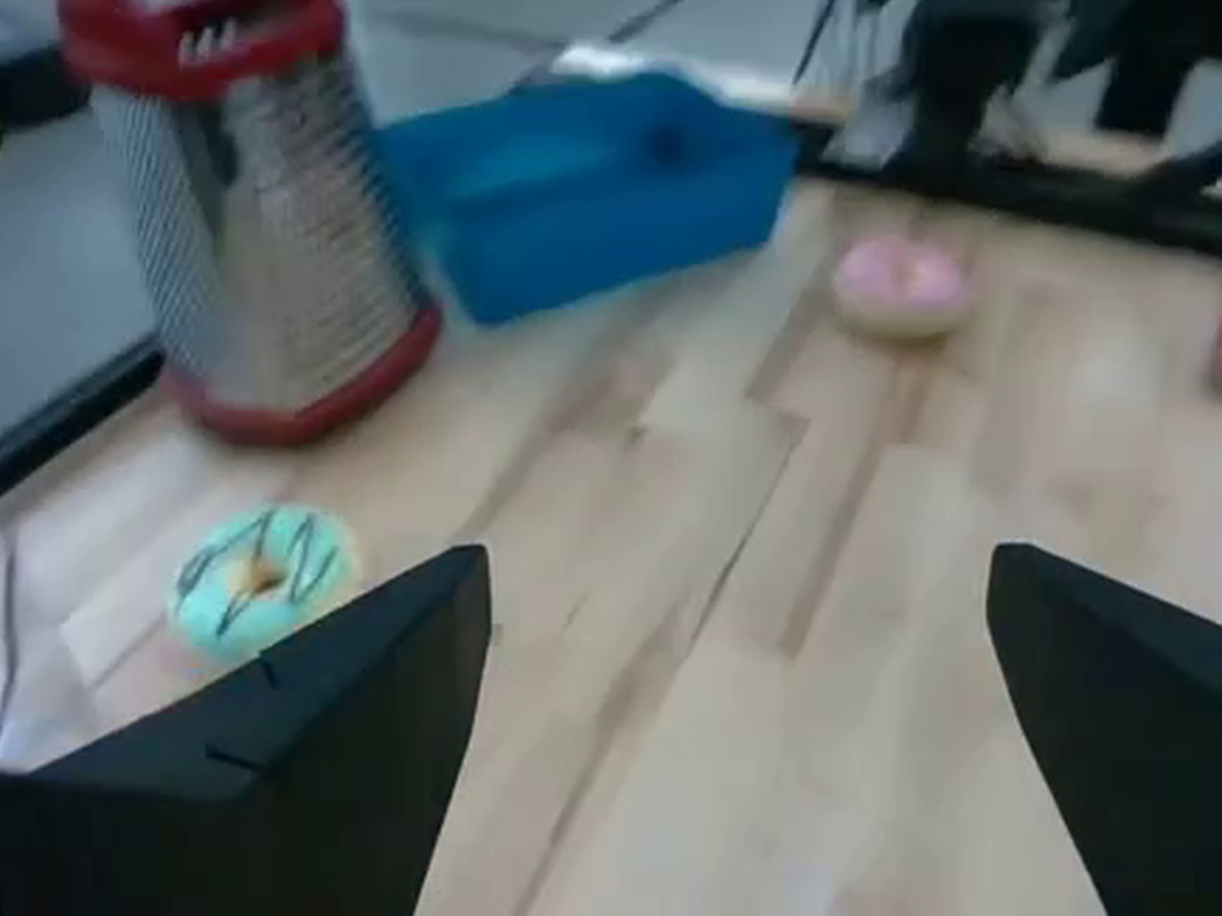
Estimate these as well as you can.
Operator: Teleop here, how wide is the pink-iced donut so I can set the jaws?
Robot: Close to 3.3 inches.
